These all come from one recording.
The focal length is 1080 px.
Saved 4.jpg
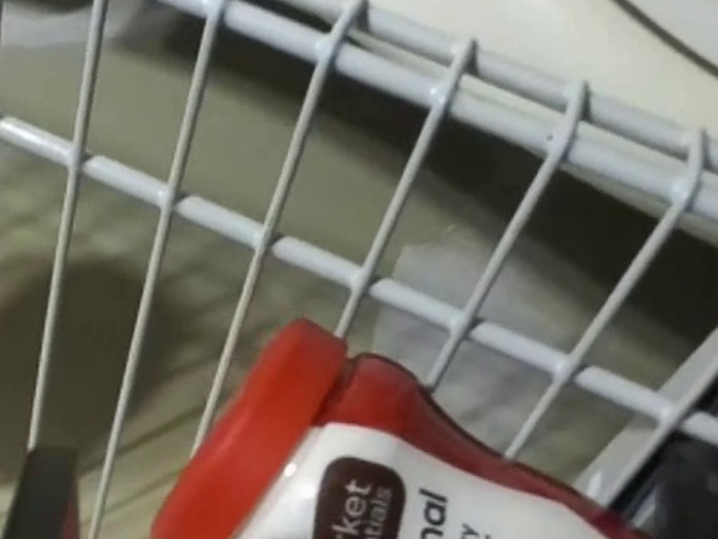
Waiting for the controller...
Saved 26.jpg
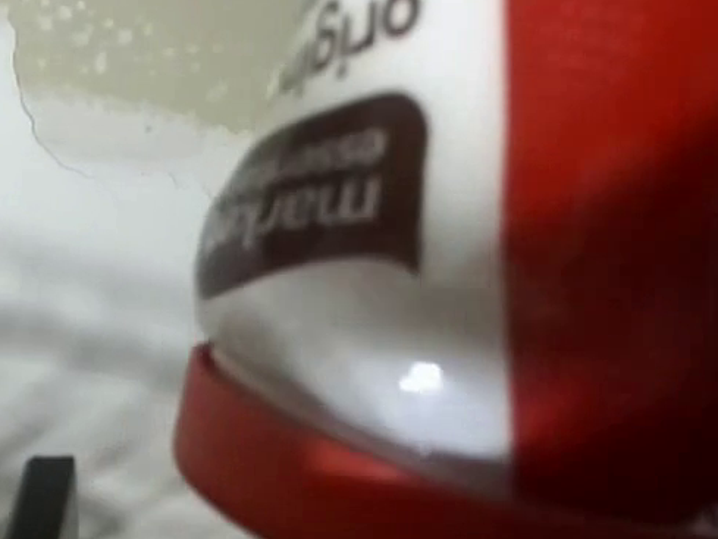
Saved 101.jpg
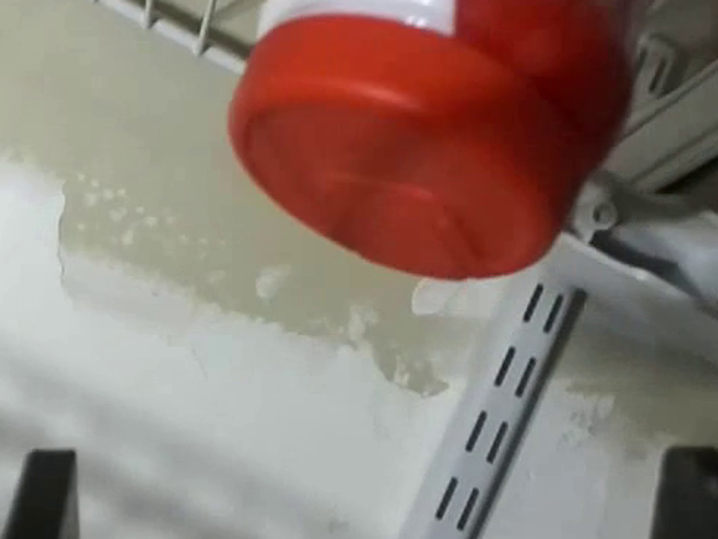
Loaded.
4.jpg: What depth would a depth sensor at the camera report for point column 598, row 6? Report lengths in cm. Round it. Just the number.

38

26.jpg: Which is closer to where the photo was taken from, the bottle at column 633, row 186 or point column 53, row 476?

bottle at column 633, row 186

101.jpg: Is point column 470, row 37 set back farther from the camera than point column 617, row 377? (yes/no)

no

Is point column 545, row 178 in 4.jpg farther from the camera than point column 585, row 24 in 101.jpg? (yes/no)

yes

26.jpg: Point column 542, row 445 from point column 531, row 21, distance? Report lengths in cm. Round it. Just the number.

4

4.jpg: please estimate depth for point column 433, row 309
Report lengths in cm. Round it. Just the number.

25

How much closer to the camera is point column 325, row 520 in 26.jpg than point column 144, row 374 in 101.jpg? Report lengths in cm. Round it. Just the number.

34

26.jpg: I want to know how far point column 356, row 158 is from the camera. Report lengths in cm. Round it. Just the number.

11

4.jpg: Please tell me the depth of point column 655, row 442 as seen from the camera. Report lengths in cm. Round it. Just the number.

26

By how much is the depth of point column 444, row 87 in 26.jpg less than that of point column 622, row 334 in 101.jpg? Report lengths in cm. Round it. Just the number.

38

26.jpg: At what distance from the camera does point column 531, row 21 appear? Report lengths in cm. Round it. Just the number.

10

